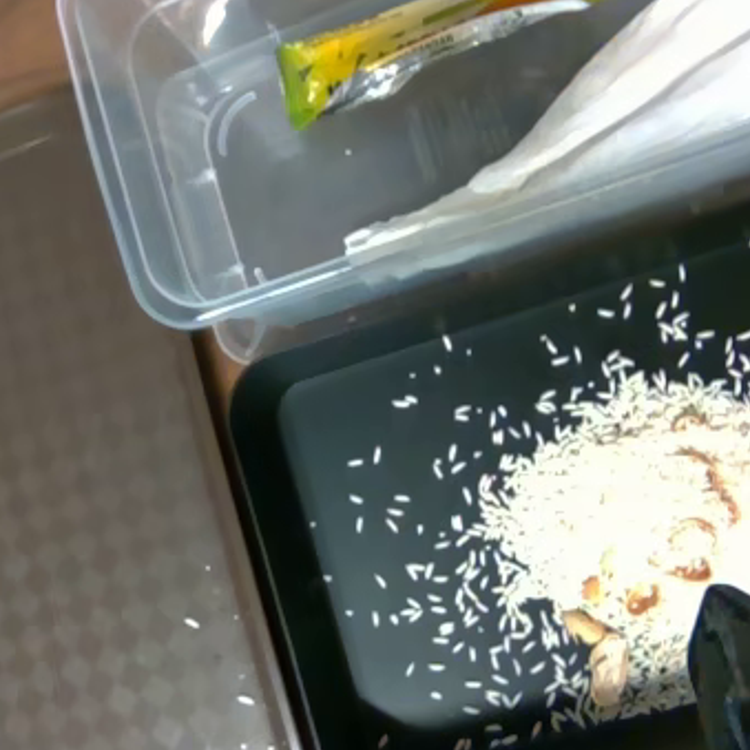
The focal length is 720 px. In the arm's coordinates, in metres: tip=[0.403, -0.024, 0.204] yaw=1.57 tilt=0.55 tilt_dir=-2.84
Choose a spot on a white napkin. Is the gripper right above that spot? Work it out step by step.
White napkin: pixel (724, 54)
Where the gripper would land: (418, 514)
Error right in the picture ≈ 0.120 m
Error up in the picture ≈ 0.179 m
Picture right, in the arm's axes = (cos(yaw), sin(yaw)) = (cos(1.57), sin(1.57)) = (0.001, 1.000)
Picture up, in the arm's axes = (-sin(yaw), cos(yaw)) = (-1.000, 0.001)
Move = error right × picture right + error up × picture up = 0.120 × (0.001, 1.000) + 0.179 × (-1.000, 0.001) = (-0.179, 0.120) m
Target = tip + move = (0.403, -0.024) + (-0.179, 0.120) = (0.224, 0.096) m
Distance to move = √((-0.179)² + 0.120²) = 0.216 m
Lined up (within 0.02 m)? 0.216 ≥ 0.02, so no
